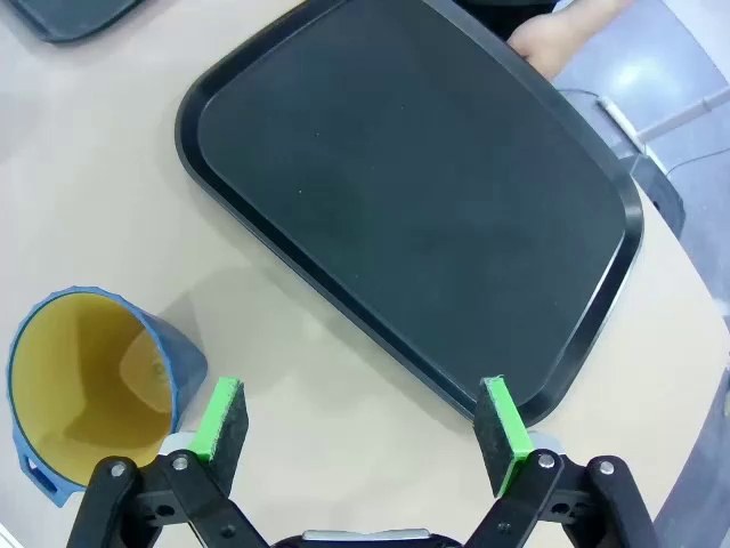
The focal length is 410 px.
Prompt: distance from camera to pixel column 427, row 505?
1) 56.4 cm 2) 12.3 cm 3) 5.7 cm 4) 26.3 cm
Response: 4

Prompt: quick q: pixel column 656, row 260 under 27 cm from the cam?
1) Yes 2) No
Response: 2

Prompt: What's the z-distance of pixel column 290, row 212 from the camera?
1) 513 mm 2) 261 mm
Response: 2

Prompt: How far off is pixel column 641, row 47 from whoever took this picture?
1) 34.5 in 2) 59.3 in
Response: 2

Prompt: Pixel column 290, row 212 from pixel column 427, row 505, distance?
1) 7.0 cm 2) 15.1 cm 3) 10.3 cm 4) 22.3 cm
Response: 4

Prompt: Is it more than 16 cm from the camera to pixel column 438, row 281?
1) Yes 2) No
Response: 1

